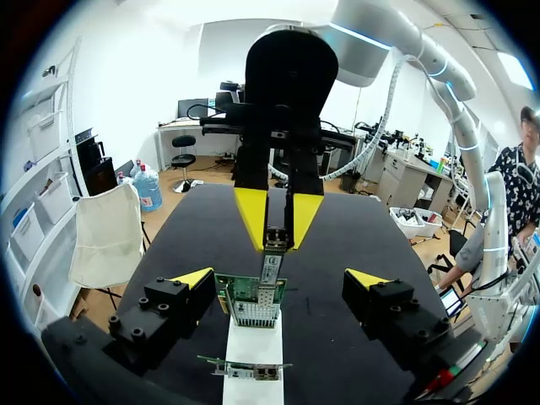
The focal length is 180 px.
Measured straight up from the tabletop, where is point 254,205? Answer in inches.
8.3 inches
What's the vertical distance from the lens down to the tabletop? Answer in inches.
11.1 inches
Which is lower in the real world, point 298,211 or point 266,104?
point 298,211
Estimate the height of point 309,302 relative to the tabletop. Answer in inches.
0.0 inches
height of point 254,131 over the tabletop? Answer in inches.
10.0 inches
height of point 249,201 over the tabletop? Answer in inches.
8.4 inches
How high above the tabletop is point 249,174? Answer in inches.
9.0 inches
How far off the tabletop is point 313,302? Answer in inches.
0.0 inches
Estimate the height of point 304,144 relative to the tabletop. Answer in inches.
9.7 inches
